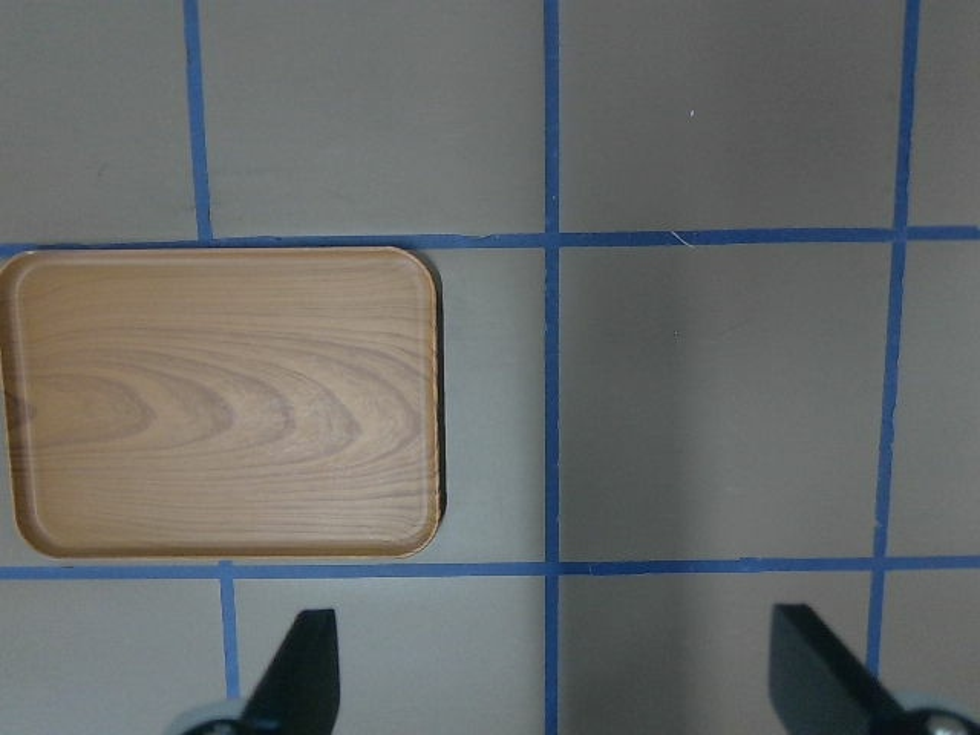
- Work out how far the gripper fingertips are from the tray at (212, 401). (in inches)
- Looks like 16.3 inches.
